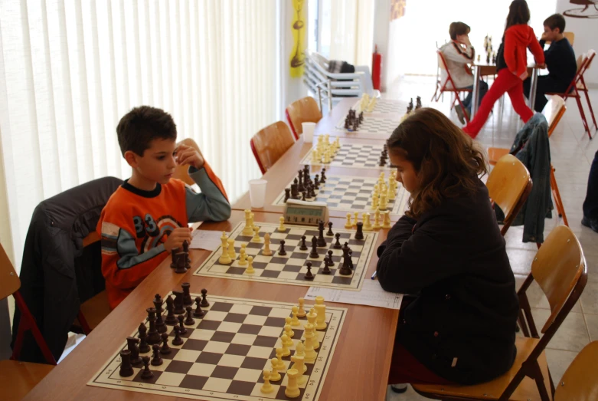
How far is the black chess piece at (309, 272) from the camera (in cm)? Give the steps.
Edges: (310, 261), (308, 280)
True size ~ 5.7 cm
Size in pixels = sqrt((310 - 308)**2 + (280 - 261)**2) = 19 px
Focal length ~ 600 px
Distance from the camera = focal length * true size / size in pixels = 600 * 5.7 / 19 = 180.0 cm
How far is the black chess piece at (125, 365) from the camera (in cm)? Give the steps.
Edges: (126, 349), (126, 377)
True size ~ 6.1 cm
Size in pixels = 377 - 349 = 28 px
Distance from the camera = focal length * true size / size in pixels = 600 * 6.1 / 28 = 130.7 cm
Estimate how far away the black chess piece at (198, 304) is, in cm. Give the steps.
Edges: (200, 296), (198, 318)
True size ~ 5.7 cm
Size in pixels = sqrt((200 - 198)**2 + (318 - 296)**2) = 22 px
Distance from the camera = focal length * true size / size in pixels = 600 * 5.7 / 22 = 155.5 cm
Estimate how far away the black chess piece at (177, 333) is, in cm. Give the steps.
Edges: (177, 325), (175, 345)
True size ~ 5.0 cm
Size in pixels = sqrt((177 - 175)**2 + (345 - 325)**2) = 20 px
Distance from the camera = focal length * true size / size in pixels = 600 * 5.0 / 20 = 150.0 cm
